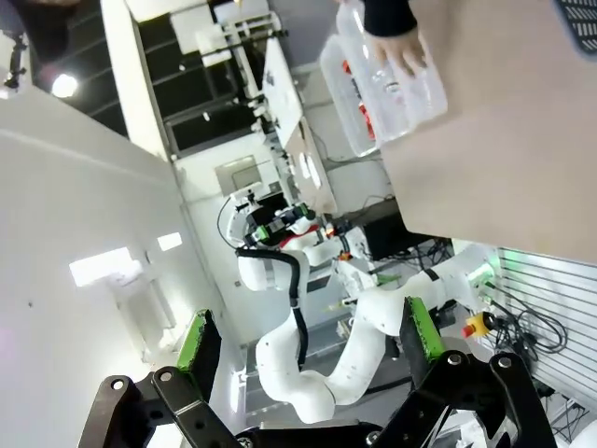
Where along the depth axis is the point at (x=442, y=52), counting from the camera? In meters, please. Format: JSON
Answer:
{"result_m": 0.569}
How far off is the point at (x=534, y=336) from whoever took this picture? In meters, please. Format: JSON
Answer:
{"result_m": 0.743}
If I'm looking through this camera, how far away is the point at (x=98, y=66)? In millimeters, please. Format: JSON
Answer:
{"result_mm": 4135}
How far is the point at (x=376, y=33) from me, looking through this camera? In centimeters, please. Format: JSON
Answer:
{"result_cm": 52.0}
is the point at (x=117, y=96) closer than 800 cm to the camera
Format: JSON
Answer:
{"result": true}
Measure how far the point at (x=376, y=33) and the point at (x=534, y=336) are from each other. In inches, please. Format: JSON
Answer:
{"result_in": 33.5}
